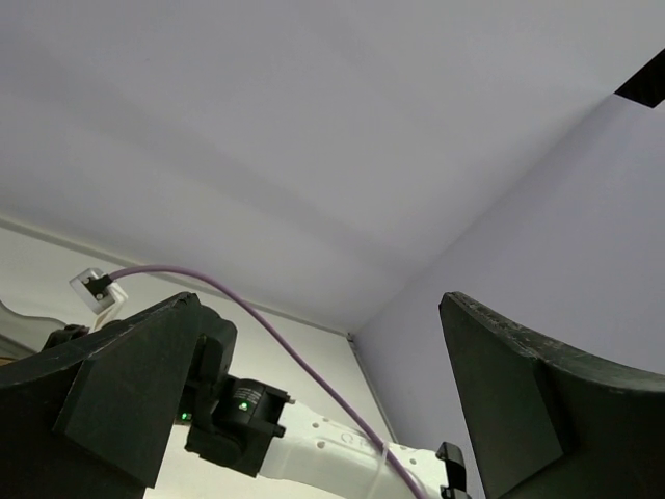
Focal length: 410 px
Operator: is pixel 298,330 further away than 74 cm from cam
A) Yes
B) No
Robot: A) Yes
Operator: Could you check which is nearer to the camera, pixel 83,426 or pixel 256,351?
A) pixel 256,351
B) pixel 83,426
Robot: B) pixel 83,426
Operator: How far is pixel 393,270 from where the picture was taken?
A) 346 cm
B) 197 cm
C) 112 cm
D) 608 cm
Robot: C) 112 cm
Operator: So which is further, pixel 549,176 or pixel 639,361?
A) pixel 549,176
B) pixel 639,361
Robot: A) pixel 549,176
Operator: distance camera pixel 72,253
A) 37 cm
B) 72 cm
Robot: B) 72 cm
Operator: Report the point-to-point distance between pixel 639,361 and pixel 393,270.
A) 96 cm
B) 57 cm
C) 271 cm
D) 161 cm
Robot: B) 57 cm
